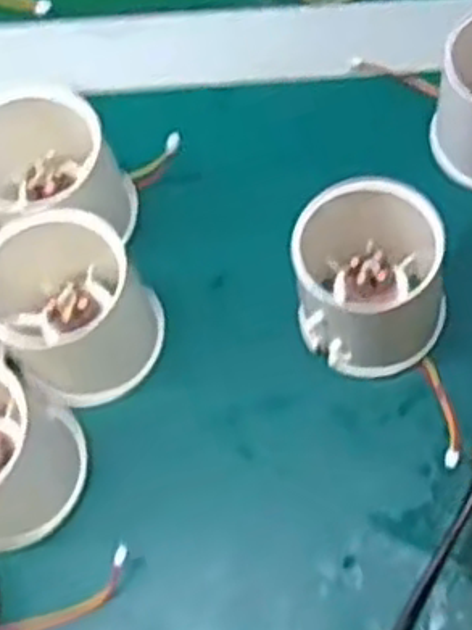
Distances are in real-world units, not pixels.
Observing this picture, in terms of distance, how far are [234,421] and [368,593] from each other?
81mm

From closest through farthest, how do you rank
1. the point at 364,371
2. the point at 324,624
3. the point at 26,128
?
the point at 324,624 → the point at 364,371 → the point at 26,128

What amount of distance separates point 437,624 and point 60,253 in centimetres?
19.7

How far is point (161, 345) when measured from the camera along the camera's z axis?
366 millimetres

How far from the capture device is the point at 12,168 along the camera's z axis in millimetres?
388

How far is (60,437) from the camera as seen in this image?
1.153 ft

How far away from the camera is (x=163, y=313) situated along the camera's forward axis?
37.2cm

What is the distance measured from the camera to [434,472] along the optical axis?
331mm

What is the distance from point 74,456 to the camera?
350mm

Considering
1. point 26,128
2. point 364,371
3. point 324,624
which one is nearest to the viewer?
point 324,624

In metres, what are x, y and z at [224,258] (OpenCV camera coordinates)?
(-0.004, -0.022, 0.380)

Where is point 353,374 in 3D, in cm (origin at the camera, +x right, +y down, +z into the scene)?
(4.4, 2.3, 34.8)

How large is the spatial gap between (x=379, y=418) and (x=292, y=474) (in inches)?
1.52

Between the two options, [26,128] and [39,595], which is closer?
[39,595]

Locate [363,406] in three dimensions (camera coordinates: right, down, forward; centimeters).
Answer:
(4.8, 3.5, 34.7)

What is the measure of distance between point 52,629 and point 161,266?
0.142 meters

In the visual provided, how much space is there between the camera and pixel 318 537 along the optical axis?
0.329 meters

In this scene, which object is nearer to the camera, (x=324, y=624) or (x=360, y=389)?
(x=324, y=624)

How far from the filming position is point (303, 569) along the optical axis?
0.325m

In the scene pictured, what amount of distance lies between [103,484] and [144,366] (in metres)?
0.047

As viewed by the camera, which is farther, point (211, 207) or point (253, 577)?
point (211, 207)

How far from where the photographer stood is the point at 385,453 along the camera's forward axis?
338 millimetres

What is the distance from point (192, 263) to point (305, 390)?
0.071 m
